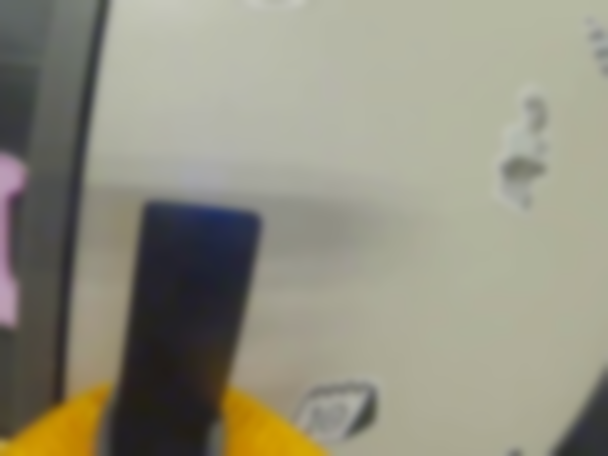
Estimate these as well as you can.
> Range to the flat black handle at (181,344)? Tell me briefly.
About 10.8 cm.
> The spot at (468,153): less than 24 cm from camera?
Yes.
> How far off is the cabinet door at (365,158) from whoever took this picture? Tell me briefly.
Close to 15.0 cm.
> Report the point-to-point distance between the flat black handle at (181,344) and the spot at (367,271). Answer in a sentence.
The distance is about 7.6 cm.
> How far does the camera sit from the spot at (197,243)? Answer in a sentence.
It's 10.6 cm away.
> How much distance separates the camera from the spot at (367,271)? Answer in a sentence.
The camera is 15.8 cm from the spot at (367,271).
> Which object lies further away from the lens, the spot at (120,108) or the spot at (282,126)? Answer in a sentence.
It would be the spot at (282,126).
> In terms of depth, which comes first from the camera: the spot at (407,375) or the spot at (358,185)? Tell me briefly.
The spot at (358,185).
